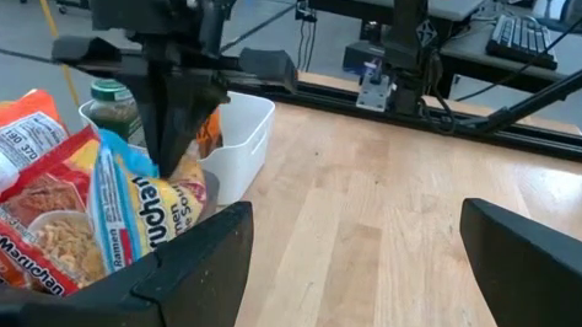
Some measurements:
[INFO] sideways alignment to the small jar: 22.9 cm to the left
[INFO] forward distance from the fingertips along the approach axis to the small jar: 30.9 cm
